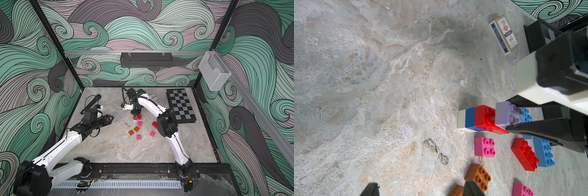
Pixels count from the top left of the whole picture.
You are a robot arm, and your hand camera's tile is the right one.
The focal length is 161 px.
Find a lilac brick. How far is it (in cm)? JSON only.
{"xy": [507, 114], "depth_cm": 23.3}
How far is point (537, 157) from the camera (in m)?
0.369
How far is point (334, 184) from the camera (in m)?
0.186
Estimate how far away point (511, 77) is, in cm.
41.1
